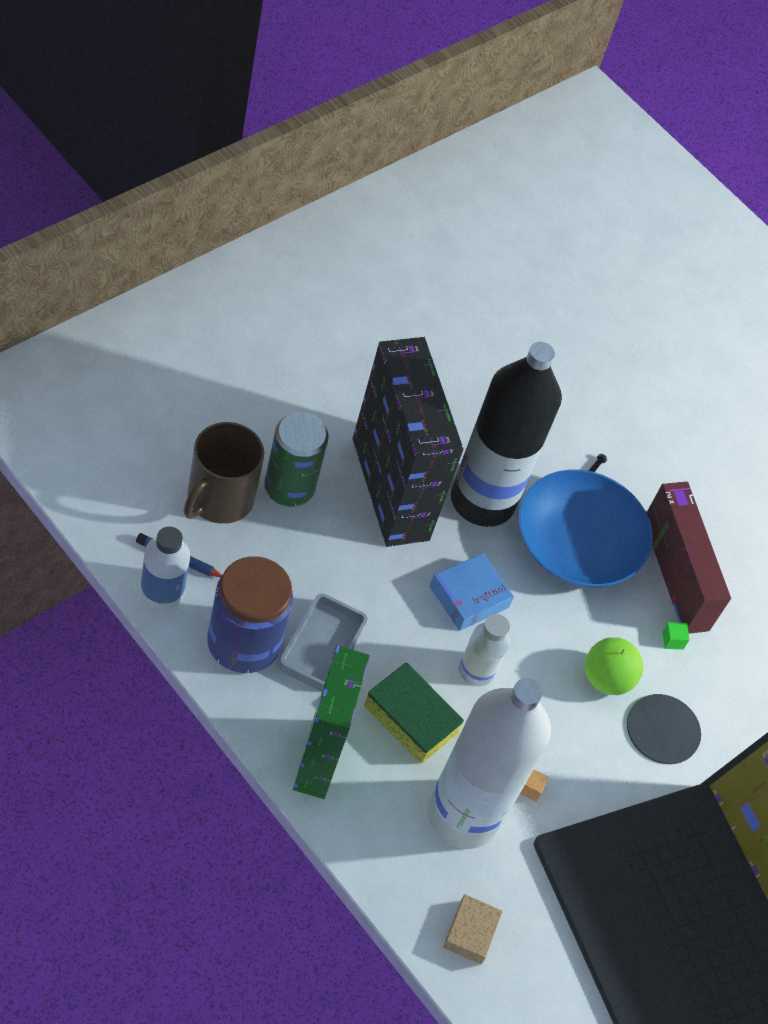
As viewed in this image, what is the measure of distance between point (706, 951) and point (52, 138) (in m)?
2.21

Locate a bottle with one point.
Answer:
[507, 438]

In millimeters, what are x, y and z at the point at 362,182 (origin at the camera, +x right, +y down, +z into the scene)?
(-31, -481, 2598)

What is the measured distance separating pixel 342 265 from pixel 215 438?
412 millimetres

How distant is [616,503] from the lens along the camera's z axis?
2.33 metres

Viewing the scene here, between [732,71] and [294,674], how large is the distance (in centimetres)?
242.7

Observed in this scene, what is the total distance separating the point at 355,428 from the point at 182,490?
9.55 inches

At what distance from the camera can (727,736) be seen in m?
2.19

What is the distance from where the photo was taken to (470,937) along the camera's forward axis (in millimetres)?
1971

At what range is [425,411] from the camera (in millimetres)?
2125

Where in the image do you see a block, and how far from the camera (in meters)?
(534, 785), 2.084 meters

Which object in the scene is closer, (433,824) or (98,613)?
(433,824)

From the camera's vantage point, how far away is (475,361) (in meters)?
2.45

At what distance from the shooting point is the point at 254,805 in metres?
2.86

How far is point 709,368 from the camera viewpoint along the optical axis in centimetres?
251.9

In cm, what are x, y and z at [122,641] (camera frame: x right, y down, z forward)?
(-43.7, 21.7, 297.9)

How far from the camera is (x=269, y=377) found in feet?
7.79

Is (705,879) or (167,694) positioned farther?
(167,694)
